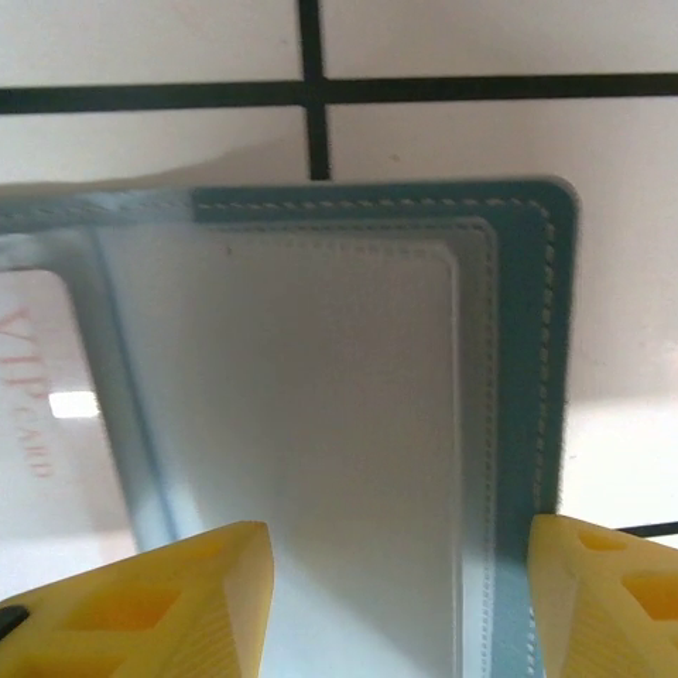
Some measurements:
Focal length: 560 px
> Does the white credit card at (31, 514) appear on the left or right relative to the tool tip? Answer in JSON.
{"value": "left"}
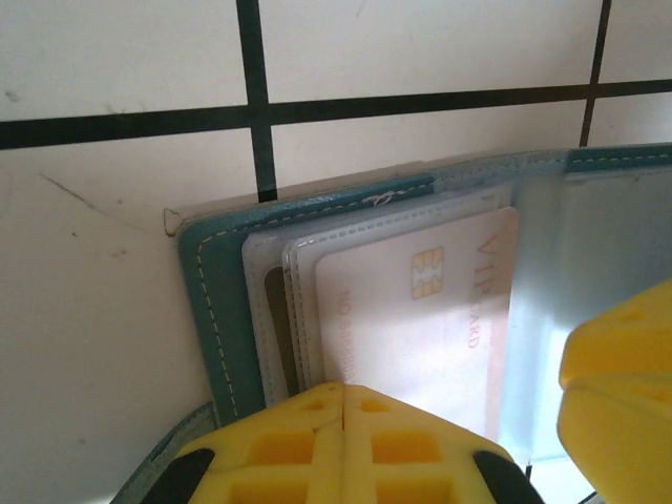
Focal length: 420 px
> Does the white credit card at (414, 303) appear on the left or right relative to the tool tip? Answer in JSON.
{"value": "right"}
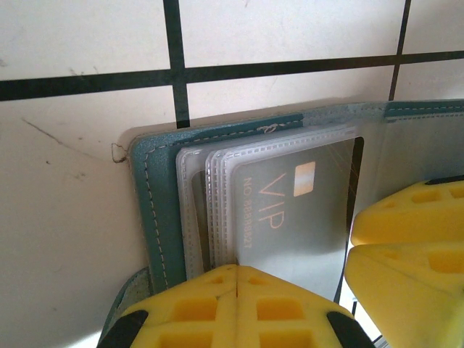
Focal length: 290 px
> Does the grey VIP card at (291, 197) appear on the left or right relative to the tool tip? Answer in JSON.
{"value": "right"}
